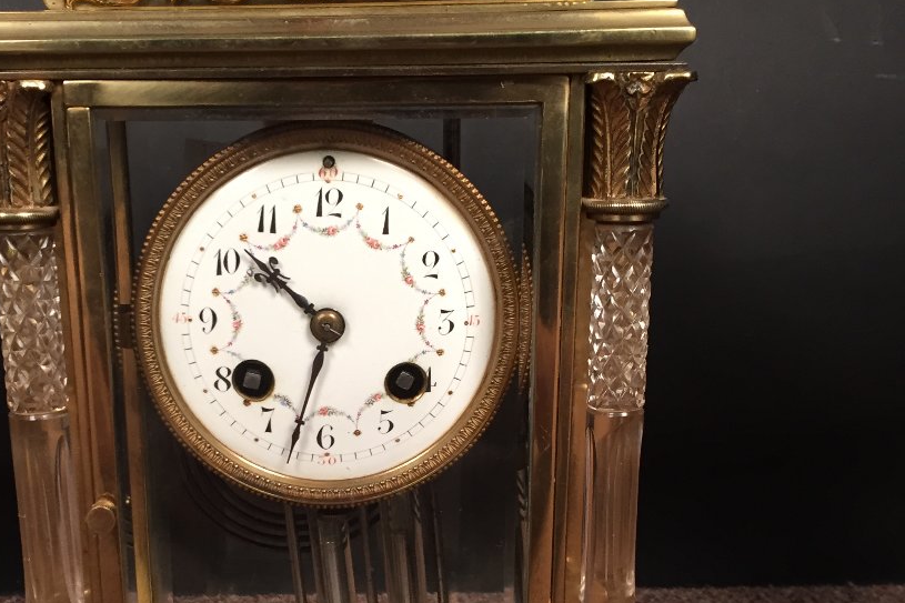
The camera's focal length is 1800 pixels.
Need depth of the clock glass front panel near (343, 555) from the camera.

21.5 in

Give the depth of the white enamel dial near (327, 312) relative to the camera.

19.7 in

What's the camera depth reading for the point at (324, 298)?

19.7 in

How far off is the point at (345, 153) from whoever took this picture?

19.4 in

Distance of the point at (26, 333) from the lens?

19.4 in

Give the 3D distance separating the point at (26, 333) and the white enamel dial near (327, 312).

3.3 in

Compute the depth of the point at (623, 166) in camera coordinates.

19.1 in

